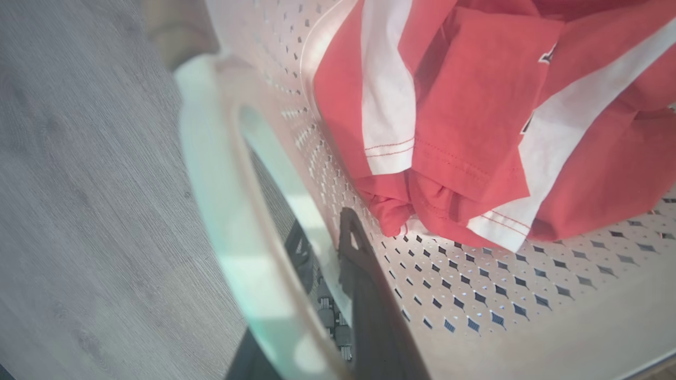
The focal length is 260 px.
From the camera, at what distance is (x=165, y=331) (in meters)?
0.459

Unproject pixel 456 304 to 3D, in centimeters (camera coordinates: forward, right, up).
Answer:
(16.3, 7.3, -7.1)

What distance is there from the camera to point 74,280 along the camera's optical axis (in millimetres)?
430

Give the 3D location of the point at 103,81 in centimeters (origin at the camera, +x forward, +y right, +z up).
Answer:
(36.9, -34.9, 16.2)

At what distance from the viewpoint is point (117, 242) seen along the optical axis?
1.380ft

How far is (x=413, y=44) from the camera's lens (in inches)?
4.91

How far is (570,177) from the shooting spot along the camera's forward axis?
5.65 inches

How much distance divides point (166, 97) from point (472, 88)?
41.9 centimetres

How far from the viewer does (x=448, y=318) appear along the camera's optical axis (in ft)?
0.526

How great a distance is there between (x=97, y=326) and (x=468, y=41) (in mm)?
674

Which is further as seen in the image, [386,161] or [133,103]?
[133,103]

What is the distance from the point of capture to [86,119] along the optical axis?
0.378 m

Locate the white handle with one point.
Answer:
(218, 175)

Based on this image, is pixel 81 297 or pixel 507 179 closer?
pixel 507 179

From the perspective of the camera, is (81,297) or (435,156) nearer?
(435,156)

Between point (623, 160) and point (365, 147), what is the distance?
0.140m

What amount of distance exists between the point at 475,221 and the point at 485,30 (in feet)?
0.336

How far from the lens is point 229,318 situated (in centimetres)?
46.1
